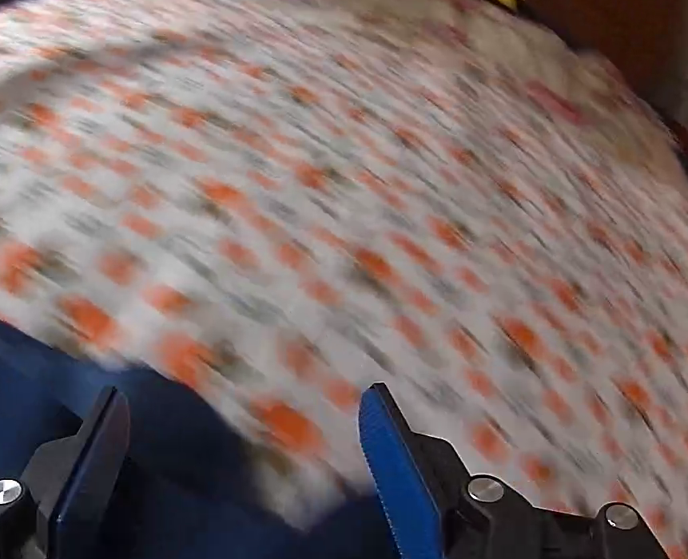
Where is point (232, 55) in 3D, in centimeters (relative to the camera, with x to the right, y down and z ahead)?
(-14.1, -30.6, 60.7)

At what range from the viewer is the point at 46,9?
616 millimetres

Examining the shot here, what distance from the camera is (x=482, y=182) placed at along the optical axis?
22.18 inches

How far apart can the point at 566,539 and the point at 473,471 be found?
0.775ft

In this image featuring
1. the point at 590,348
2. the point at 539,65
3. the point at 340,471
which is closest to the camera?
the point at 340,471

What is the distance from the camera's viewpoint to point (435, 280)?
1.347 ft

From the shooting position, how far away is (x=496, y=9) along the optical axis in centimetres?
119.1

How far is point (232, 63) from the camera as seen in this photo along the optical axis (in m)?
0.588

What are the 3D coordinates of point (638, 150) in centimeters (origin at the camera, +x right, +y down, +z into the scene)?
(68.9, -28.0, 94.9)

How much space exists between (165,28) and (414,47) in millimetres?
490

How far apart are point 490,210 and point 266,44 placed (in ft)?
1.341

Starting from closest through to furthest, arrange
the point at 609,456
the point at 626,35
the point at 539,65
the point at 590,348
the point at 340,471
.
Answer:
the point at 340,471, the point at 609,456, the point at 590,348, the point at 539,65, the point at 626,35

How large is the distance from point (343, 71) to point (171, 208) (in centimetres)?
41.9

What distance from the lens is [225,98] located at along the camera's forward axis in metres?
0.516

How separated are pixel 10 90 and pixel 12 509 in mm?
491

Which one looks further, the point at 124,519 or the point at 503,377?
the point at 503,377

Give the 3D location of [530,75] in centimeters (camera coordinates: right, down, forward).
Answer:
(47.3, -48.2, 106.4)

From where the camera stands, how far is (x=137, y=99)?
0.462 metres

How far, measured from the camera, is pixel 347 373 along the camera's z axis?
319mm

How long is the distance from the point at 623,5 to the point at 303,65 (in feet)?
4.509

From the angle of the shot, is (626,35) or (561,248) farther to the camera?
(626,35)

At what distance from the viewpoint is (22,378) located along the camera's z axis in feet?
0.695

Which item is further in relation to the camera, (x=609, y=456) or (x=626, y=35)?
(x=626, y=35)
